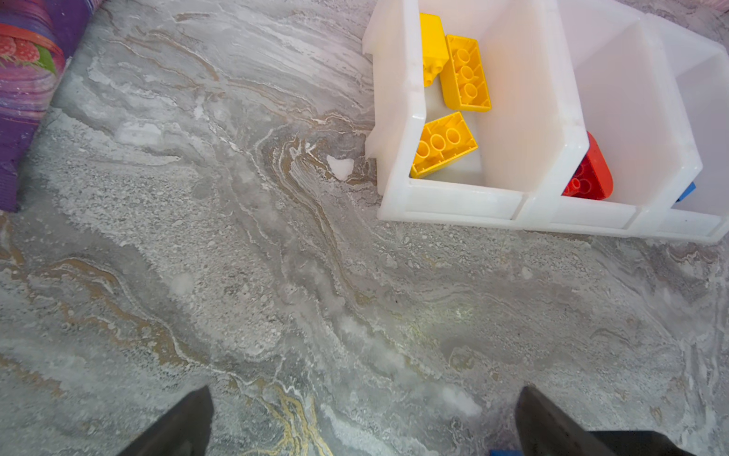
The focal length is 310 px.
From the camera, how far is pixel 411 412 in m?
0.211

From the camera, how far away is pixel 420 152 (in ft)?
0.787

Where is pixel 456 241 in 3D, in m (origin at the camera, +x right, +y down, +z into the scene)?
(0.074, 0.010, 0.254)

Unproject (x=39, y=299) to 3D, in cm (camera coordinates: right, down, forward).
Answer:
(-16.8, 3.5, 16.3)

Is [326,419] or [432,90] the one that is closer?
[326,419]

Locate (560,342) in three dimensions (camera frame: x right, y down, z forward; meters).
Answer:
(0.163, 0.089, 0.263)

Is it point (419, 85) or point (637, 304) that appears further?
point (637, 304)

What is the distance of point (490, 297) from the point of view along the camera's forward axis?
251 mm

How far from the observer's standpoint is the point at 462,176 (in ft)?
0.878

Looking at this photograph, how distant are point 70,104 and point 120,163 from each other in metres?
0.044

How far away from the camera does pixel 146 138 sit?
0.198m

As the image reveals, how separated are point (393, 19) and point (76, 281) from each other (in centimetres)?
23.5

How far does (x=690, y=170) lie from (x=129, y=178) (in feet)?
1.311

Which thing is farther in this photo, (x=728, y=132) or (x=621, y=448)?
(x=728, y=132)

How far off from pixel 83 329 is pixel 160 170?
9.1cm

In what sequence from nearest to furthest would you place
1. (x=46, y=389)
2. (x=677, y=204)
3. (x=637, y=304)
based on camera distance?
(x=46, y=389), (x=637, y=304), (x=677, y=204)

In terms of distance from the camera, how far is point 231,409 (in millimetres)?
179

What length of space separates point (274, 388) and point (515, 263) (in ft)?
0.679

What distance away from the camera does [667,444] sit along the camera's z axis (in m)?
0.152

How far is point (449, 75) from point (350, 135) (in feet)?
0.332

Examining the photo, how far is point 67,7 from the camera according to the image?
0.181 m

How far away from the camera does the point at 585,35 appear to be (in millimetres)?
288

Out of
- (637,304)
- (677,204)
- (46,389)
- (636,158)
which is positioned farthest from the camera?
(677,204)
